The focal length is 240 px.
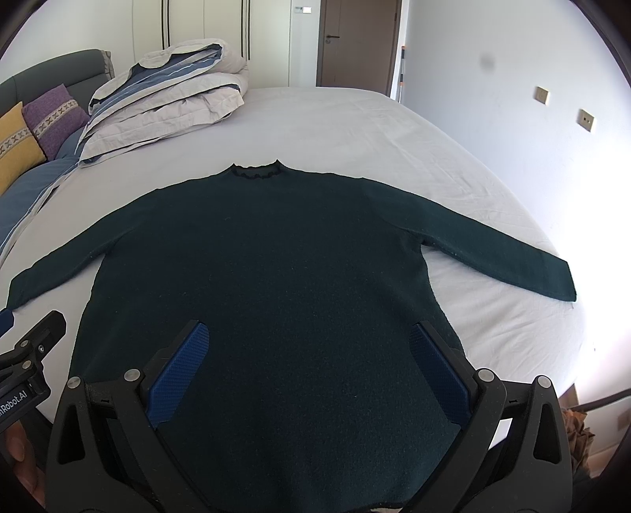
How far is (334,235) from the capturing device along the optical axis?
1.101ft

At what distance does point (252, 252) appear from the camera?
0.311 m

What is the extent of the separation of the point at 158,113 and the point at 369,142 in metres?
0.693

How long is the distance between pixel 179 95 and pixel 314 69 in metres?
2.089

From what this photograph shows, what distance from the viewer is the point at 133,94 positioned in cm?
54.2

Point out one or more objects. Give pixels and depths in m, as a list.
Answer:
- dark green long-sleeved sweater (268, 261): 0.302 m
- folded duvet (170, 95): 0.593 m
- pale grey sheet (335, 126): 0.670 m

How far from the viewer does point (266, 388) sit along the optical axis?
20.1cm

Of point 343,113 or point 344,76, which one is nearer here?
point 343,113

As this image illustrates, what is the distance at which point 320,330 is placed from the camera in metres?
0.245

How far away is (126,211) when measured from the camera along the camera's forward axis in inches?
14.35

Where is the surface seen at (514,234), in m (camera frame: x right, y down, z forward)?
(0.408, -0.043, 0.358)

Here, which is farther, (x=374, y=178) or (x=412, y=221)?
(x=374, y=178)

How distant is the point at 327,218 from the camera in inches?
14.19

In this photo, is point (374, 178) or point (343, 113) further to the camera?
point (343, 113)

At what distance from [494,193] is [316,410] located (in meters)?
0.583

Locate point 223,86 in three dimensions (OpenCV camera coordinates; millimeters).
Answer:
(-279, -549, 616)

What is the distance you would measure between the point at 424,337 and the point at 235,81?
0.864 metres

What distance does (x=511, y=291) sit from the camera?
11.34 inches
